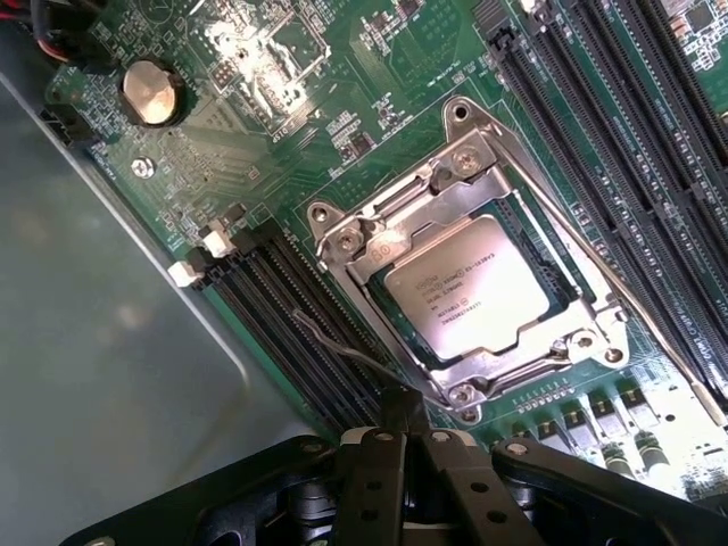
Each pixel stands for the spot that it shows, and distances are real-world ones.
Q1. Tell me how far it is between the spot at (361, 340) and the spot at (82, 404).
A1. About 3.6 in apart.

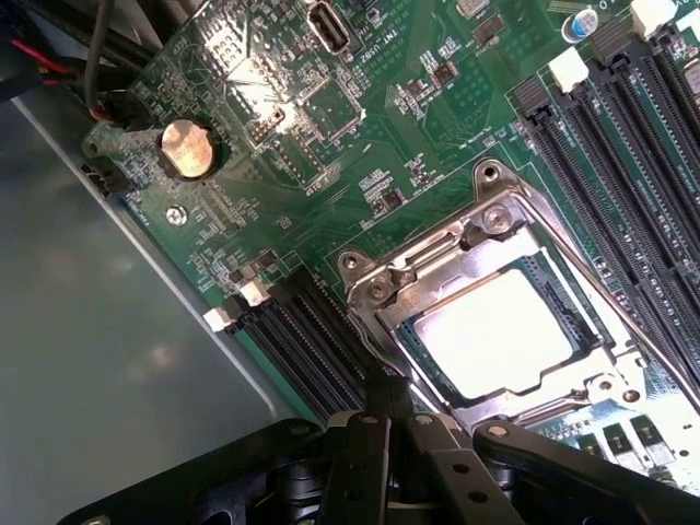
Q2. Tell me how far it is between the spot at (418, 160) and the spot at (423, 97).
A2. About 0.7 in apart.

